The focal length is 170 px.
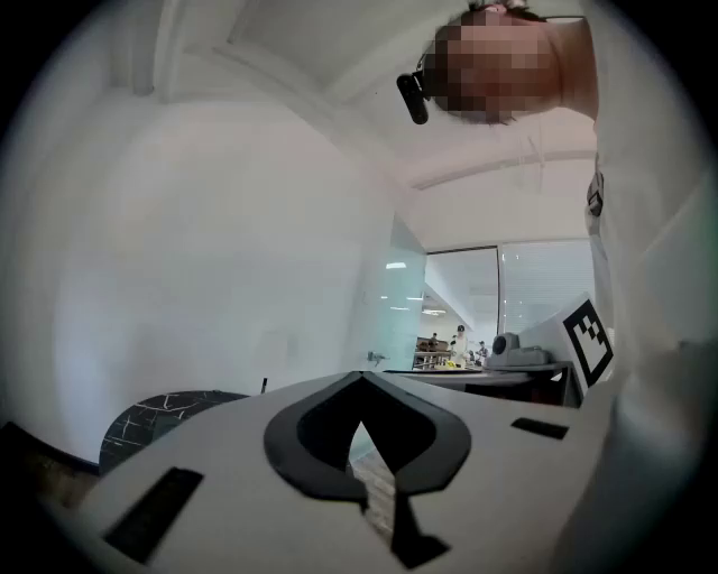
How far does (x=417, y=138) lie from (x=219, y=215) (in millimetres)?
2288

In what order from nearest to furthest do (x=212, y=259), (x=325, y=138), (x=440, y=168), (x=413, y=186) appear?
1. (x=212, y=259)
2. (x=325, y=138)
3. (x=440, y=168)
4. (x=413, y=186)

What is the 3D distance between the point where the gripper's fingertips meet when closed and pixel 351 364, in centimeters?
123.6

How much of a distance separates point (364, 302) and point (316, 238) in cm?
60.3

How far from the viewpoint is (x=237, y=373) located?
688mm

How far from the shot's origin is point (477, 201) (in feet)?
5.703

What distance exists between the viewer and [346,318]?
3.950ft

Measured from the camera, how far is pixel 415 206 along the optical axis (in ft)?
7.456

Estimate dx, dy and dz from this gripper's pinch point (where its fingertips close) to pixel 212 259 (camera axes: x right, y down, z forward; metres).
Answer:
(-0.685, -0.183, 0.524)

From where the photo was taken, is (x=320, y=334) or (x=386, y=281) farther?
(x=386, y=281)

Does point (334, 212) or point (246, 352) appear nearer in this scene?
point (246, 352)

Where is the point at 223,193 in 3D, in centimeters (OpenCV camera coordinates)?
(-67.1, -46.8, 64.2)

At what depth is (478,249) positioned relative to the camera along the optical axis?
1701 millimetres

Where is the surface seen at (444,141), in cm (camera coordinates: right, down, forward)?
(105.9, -180.9, 157.6)

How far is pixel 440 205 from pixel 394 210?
924 millimetres

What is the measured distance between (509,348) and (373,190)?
1.594m

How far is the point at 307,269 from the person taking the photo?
3.274ft

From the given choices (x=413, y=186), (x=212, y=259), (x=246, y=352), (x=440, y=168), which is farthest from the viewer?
(x=413, y=186)

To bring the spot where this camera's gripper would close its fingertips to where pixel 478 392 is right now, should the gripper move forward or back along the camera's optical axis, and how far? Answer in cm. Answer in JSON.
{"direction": "back", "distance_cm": 2.3}

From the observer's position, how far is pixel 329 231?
110.3 centimetres

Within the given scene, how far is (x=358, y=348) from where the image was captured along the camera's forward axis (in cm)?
127.6

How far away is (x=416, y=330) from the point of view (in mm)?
1827

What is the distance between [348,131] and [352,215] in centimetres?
120.1

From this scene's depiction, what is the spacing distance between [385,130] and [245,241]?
2.123 meters

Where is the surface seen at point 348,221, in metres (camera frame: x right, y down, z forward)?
(-0.082, -0.497, 1.220)

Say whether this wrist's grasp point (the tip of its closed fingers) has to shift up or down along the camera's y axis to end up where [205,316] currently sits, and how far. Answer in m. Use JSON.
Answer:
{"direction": "down", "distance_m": 0.081}
